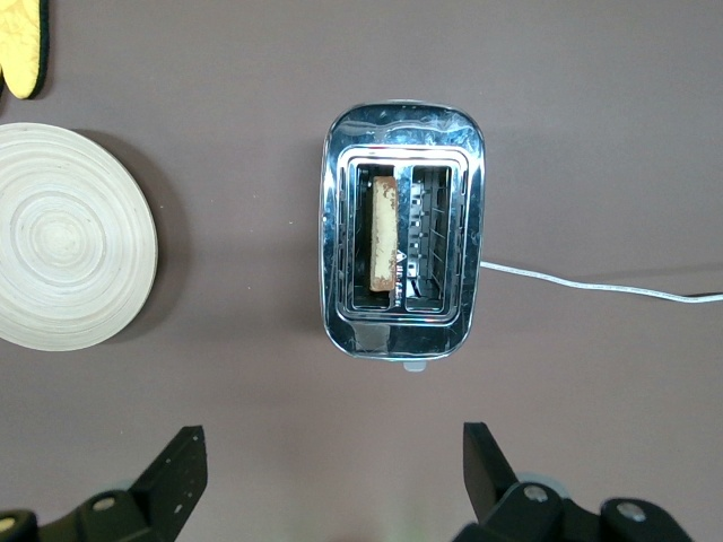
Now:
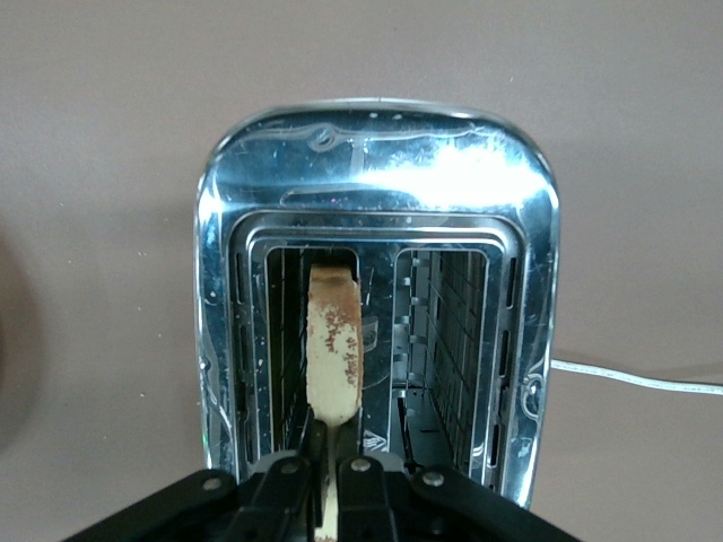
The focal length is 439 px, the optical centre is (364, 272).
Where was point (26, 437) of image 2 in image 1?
[175, 314]
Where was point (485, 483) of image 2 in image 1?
[454, 283]
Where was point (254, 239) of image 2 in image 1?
[351, 160]
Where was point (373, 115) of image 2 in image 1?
[403, 106]
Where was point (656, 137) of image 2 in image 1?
[568, 127]
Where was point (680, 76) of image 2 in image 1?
[580, 91]
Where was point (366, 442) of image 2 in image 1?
[397, 255]
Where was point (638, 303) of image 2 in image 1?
[562, 231]
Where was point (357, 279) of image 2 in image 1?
[395, 178]
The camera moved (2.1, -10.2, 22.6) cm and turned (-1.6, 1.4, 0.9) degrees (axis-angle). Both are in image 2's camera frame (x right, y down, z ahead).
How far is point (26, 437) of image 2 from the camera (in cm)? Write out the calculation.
Same point in image 1: (175, 314)
Lens distortion: small
With the camera's turn undone = (175, 314) rotated by (1.6, -1.4, -0.9) degrees = (163, 305)
Parallax in x = 163 - 26 = 137 px
Pixels from centre = 163 - 364 = -201 px
Depth = (focal length * move right - pixels from centre * move ahead) / parallax = (439 * 2.1 - (-201) * 22.6) / 137 = (921.9 - (-4542.6)) / 137 = 5464.5 / 137 = 39.9 cm
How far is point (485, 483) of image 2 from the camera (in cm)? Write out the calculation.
Same point in image 1: (454, 283)
Lens distortion: small
With the camera's turn undone = (454, 283) rotated by (1.6, -1.4, -0.9) degrees = (443, 269)
Parallax in y = 269 - 483 = -214 px
Pixels from centre = 269 - 272 = -3 px
Depth = (focal length * move down - pixels from centre * move ahead) / parallax = (439 * (-10.2) - (-3) * 22.6) / (-214) = (-4477.8 - (-67.8)) / (-214) = -4410 / (-214) = 20.6 cm
